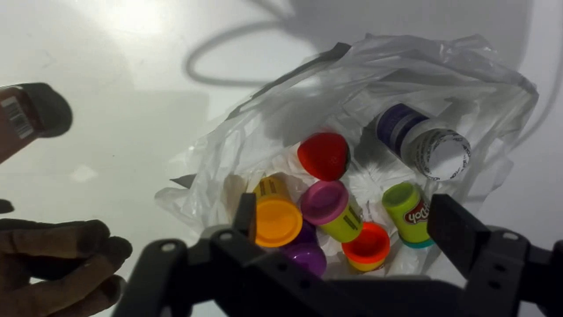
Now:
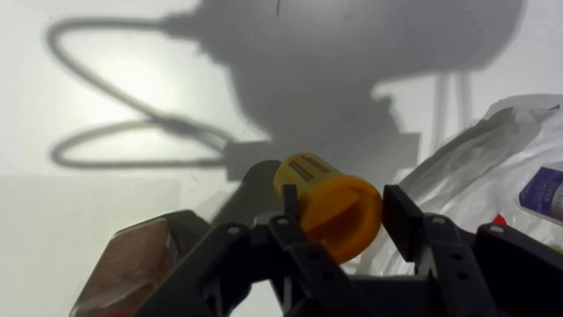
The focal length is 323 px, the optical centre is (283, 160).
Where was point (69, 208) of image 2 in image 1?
out of view
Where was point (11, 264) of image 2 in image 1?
out of view
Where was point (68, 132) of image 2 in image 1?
out of view
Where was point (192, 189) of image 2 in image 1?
[46, 63]
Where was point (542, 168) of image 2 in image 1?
[403, 103]
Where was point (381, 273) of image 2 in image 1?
[221, 169]
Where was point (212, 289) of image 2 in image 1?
on the gripper
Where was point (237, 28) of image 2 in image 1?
out of view
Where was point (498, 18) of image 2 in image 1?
out of view
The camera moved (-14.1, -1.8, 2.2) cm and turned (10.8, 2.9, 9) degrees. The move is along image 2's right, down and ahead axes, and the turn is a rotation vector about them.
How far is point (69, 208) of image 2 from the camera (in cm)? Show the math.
In image 1: out of view, so can't triangulate
Estimated depth ≈ 21.5 cm
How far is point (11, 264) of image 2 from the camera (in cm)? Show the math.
In image 1: out of view, so can't triangulate
Estimated depth ≈ 21.6 cm
